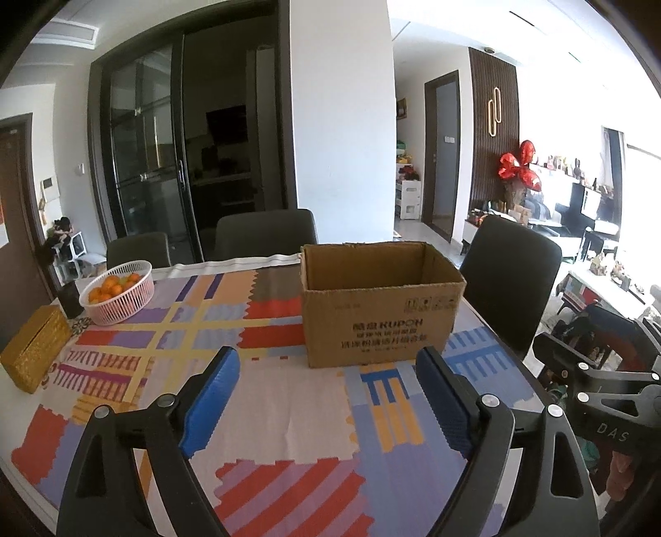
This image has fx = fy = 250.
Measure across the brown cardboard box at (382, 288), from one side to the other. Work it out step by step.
Real span: about 20.2 cm
Opposite edges: (381, 243), (386, 361)
Apparent span = sqrt((386 - 381)^2 + (361 - 243)^2) = 118 px
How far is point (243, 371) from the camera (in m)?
0.38
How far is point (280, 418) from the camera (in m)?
0.31
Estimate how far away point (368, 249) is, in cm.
43.8
